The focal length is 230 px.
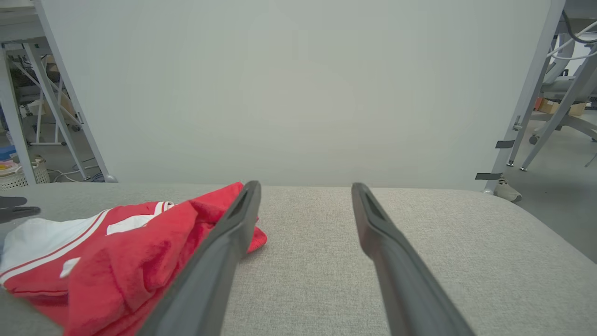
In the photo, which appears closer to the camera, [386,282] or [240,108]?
[386,282]

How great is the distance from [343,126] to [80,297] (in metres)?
0.549

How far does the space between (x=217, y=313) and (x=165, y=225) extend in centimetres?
15.7

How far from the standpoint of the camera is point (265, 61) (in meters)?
0.537

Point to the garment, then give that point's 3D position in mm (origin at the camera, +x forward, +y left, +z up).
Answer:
(117, 252), at (161, 129, -61)

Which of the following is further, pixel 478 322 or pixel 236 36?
pixel 236 36

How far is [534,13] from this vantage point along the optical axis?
1.412 ft

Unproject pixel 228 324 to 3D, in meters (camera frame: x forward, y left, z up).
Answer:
(0.202, 0.061, -0.140)

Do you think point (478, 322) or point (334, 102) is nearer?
point (478, 322)

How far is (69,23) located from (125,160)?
38.9 centimetres

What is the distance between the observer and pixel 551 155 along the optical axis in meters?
1.596

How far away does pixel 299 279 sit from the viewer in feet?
0.792

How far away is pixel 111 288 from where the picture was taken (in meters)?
0.155

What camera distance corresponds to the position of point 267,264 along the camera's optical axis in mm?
259

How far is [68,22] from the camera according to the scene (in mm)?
544

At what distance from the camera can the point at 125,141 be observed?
2.259ft

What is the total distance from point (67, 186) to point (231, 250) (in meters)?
0.597

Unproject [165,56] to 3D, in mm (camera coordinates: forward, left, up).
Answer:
(557, 325, 274)
